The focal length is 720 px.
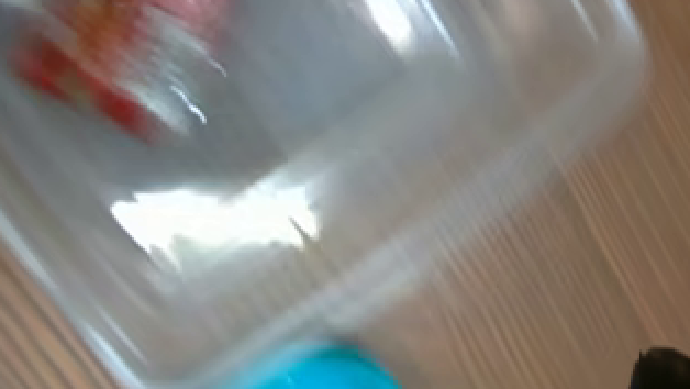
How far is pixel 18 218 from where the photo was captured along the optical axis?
0.273 meters

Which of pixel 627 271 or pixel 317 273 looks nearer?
pixel 317 273

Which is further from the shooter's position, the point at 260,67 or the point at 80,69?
the point at 260,67

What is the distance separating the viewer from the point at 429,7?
30.9 centimetres

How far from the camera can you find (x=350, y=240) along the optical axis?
1.041 ft

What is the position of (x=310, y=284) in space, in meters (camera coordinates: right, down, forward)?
(-0.015, 0.038, 0.315)

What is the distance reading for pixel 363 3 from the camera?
300 millimetres

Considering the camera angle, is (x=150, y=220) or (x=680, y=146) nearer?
(x=150, y=220)

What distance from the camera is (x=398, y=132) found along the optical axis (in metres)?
0.315

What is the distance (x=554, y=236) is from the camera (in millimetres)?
351

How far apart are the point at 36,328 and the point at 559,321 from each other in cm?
23.8

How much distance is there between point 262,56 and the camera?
0.290 m

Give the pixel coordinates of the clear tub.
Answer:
[466,34]

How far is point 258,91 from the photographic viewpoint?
0.292m

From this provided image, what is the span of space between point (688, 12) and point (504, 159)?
121mm

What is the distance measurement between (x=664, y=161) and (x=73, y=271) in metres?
0.282

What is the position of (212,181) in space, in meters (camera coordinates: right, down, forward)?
(-0.055, -0.006, 0.292)

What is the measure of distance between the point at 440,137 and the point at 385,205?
3.9 cm
